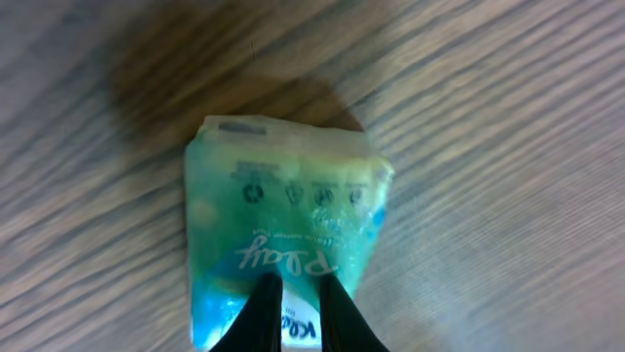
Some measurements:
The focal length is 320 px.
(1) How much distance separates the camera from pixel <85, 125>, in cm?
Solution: ~8.7 cm
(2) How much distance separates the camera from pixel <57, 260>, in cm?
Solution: ~10.6 cm
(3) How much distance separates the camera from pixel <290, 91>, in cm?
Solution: ~9.4 cm
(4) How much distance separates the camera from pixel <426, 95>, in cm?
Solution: ~10.2 cm
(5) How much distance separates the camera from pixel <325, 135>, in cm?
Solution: ~9.3 cm
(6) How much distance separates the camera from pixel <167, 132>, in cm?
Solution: ~9.3 cm
